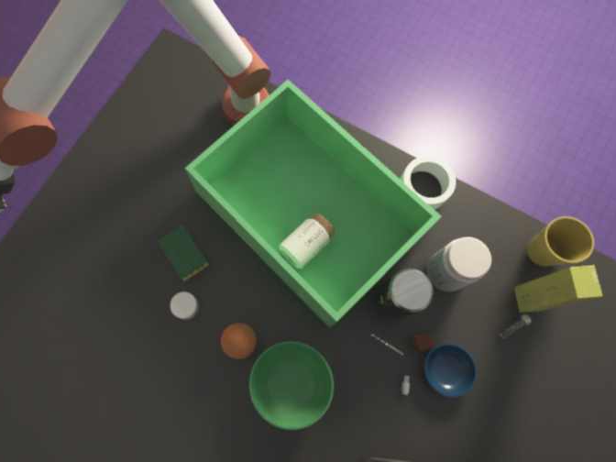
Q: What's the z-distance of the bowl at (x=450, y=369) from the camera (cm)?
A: That's 91.4 cm.
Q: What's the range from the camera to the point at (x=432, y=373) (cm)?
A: 90.8 cm from the camera.
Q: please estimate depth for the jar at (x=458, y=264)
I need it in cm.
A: 84.4 cm.
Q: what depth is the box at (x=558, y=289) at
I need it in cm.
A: I'd say 82.3 cm.
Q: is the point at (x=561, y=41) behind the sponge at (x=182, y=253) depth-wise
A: Yes
